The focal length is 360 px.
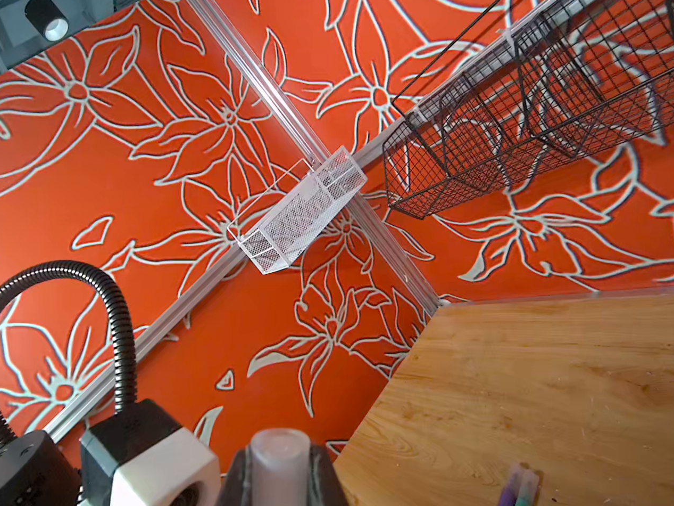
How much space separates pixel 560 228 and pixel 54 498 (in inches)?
28.03

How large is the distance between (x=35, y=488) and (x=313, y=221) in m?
0.547

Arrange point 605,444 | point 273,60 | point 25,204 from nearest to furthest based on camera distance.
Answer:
point 605,444
point 25,204
point 273,60

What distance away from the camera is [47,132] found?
1.936ft

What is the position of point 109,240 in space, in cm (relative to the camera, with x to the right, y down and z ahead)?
(-43.1, -2.3, 61.6)

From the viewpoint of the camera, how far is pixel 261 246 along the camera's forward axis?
2.146 feet

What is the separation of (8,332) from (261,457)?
692 mm

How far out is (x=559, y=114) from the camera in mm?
532

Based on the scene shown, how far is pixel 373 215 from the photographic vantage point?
0.898 meters

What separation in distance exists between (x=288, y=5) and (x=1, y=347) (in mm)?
759

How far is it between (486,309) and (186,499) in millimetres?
767

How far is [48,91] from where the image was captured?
602mm

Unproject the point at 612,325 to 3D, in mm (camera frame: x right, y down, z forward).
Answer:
(387, 99, 582)

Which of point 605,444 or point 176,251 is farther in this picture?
point 176,251

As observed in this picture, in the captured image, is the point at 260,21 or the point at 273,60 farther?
the point at 273,60

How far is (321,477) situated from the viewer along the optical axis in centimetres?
7.7

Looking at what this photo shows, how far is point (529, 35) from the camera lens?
0.469 meters

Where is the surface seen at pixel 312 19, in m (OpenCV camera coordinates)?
(-0.050, -0.397, 0.660)

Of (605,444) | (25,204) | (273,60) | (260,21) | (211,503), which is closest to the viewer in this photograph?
(211,503)

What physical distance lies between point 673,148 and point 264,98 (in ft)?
2.277

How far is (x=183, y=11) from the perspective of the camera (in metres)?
0.767

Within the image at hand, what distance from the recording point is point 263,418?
2.331 feet

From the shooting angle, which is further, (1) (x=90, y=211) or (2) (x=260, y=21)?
(2) (x=260, y=21)
